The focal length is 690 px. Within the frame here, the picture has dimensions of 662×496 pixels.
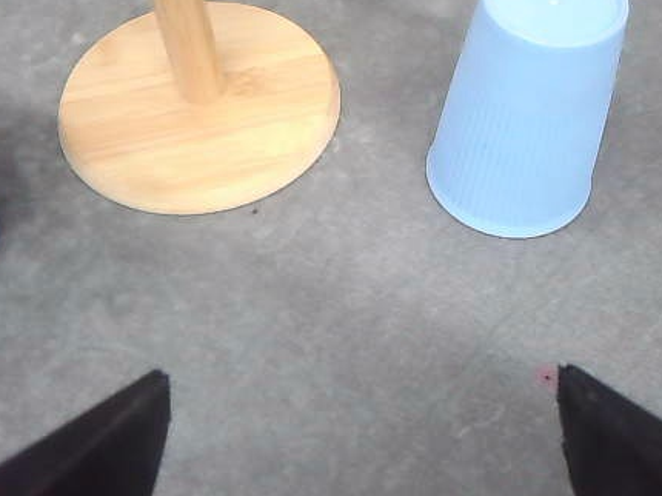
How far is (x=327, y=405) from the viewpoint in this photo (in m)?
0.294

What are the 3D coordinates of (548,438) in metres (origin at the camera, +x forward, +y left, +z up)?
(0.282, -0.088, -0.077)

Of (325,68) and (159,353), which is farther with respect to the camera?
(325,68)

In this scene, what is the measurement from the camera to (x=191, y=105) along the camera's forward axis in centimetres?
37.0

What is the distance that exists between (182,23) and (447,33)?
168 mm

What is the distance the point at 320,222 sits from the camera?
1.129 feet

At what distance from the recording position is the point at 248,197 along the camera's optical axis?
0.350 meters

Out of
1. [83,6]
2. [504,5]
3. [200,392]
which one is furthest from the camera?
[83,6]

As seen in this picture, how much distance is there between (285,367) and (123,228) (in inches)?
4.36

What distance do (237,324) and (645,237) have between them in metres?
0.199

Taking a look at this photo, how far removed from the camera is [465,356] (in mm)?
303

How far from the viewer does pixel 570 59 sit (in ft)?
0.840

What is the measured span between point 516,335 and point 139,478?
0.738 feet

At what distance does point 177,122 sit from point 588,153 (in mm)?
205

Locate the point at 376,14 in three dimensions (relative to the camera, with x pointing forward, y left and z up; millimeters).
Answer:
(427, -28, 145)

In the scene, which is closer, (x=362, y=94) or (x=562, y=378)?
(x=562, y=378)

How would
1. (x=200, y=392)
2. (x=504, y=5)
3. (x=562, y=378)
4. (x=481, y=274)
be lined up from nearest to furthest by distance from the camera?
(x=562, y=378)
(x=504, y=5)
(x=200, y=392)
(x=481, y=274)

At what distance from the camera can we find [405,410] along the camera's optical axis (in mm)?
291

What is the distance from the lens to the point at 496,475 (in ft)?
0.904

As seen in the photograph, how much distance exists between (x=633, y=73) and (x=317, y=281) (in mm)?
224

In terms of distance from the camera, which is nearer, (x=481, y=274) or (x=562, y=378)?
(x=562, y=378)

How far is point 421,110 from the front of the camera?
1.254ft

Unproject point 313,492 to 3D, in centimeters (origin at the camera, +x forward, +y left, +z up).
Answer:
(27.5, 0.7, -9.5)
